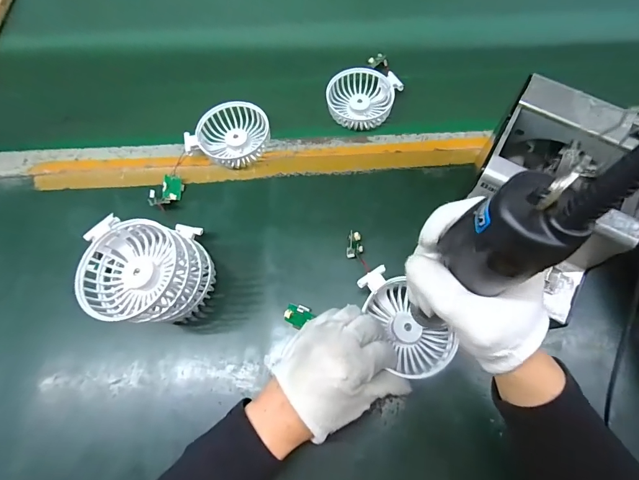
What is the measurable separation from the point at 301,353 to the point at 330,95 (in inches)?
13.22

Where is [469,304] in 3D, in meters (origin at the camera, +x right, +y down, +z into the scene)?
(0.082, 0.034, 0.200)

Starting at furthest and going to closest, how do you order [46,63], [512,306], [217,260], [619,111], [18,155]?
[46,63] > [18,155] > [217,260] > [619,111] > [512,306]

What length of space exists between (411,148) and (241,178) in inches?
8.64

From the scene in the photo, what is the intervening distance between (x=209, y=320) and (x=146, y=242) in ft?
0.36

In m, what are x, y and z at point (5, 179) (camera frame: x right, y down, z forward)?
(-0.398, -0.079, 0.486)

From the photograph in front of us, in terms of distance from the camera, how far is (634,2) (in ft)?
1.72

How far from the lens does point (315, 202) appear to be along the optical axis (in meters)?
0.45

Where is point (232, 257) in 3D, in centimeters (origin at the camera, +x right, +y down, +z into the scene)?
(-10.0, 1.9, 43.7)

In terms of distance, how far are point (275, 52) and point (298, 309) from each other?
373 mm

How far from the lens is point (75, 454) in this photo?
0.39 metres

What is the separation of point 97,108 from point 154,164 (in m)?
0.17

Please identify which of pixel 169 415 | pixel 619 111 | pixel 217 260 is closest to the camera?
pixel 619 111

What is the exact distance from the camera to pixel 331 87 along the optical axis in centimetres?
48.3

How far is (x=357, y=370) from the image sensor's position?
29.3 centimetres

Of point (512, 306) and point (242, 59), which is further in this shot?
point (242, 59)

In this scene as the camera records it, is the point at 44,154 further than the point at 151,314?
Yes

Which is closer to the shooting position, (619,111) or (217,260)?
(619,111)

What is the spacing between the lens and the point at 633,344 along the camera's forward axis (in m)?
0.37

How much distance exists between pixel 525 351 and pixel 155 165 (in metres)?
0.45

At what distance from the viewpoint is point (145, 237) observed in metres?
0.37

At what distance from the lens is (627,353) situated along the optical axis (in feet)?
1.22

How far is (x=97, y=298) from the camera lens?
1.157 ft
